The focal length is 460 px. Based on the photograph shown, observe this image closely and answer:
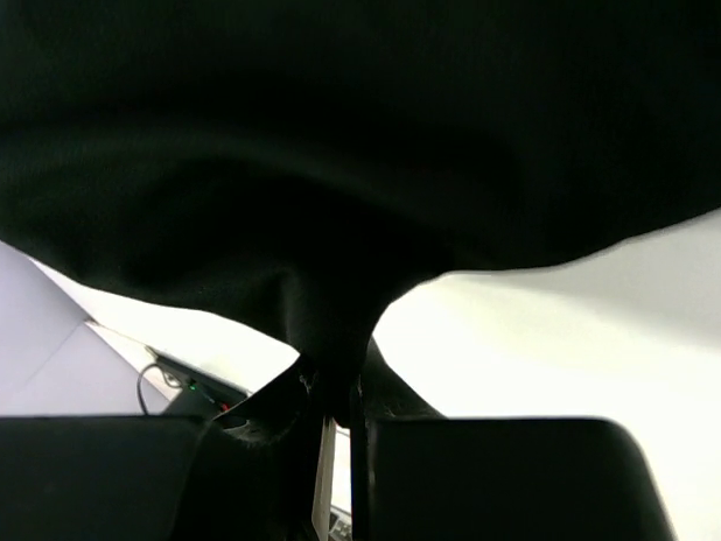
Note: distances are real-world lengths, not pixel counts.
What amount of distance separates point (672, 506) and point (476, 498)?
26.2 centimetres

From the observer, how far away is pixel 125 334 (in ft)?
2.18

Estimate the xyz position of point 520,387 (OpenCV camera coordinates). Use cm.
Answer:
(7.6, 5.5, 21.7)

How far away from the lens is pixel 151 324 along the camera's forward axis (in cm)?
52.8

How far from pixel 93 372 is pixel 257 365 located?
1.617 feet

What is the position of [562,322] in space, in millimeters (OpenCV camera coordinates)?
(74, 19, 169)

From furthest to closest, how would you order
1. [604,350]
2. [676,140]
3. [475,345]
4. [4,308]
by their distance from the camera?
[4,308], [475,345], [604,350], [676,140]

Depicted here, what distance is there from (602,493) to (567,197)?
0.328 feet

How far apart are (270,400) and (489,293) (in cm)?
11.6

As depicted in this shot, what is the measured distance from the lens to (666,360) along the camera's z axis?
0.16 meters

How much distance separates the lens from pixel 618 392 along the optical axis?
18.2 cm

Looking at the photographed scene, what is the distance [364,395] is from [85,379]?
0.82 m

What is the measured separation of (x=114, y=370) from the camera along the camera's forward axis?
788 mm

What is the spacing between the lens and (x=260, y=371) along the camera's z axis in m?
0.43

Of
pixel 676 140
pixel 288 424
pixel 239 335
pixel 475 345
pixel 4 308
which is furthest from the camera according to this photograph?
pixel 4 308

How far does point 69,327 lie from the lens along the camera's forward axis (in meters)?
0.72

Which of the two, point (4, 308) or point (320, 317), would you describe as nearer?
point (320, 317)

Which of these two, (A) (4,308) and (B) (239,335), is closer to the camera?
(B) (239,335)

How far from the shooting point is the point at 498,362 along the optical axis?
21.1 cm

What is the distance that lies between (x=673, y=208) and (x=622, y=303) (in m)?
0.04

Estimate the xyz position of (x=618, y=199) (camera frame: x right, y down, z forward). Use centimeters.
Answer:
(6.5, -1.8, 11.4)

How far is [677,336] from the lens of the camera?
0.15 m

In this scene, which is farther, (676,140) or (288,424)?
(676,140)
